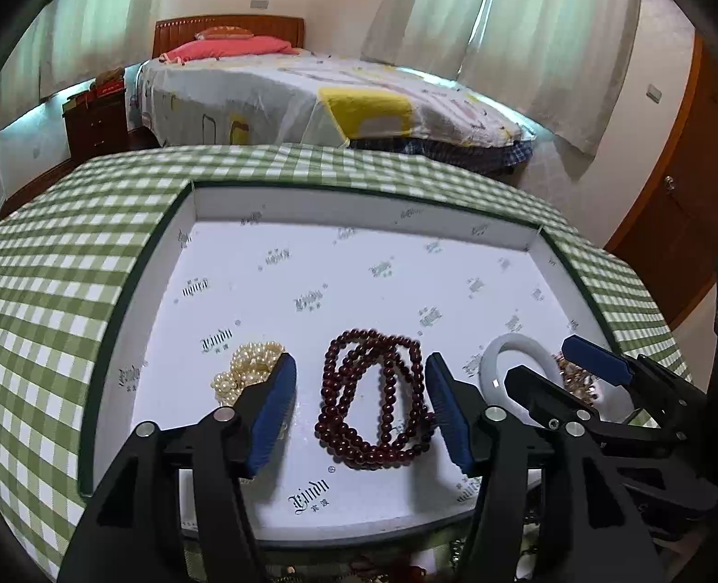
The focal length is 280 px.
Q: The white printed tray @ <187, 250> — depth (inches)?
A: around 6.9 inches
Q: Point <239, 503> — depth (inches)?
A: around 1.9 inches
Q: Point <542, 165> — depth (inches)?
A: around 49.3 inches
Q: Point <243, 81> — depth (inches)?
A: around 16.5 inches
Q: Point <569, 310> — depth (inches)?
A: around 8.3 inches
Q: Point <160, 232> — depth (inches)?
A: around 5.5 inches
